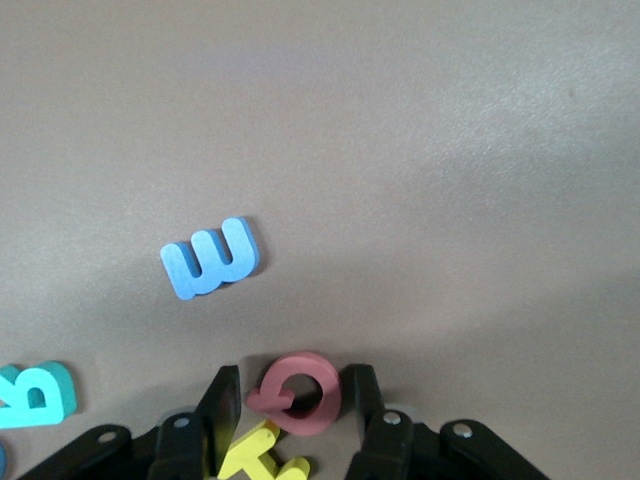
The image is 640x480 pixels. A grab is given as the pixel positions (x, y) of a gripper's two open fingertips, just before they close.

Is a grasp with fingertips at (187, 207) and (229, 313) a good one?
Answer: Yes

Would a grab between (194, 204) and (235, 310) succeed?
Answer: Yes

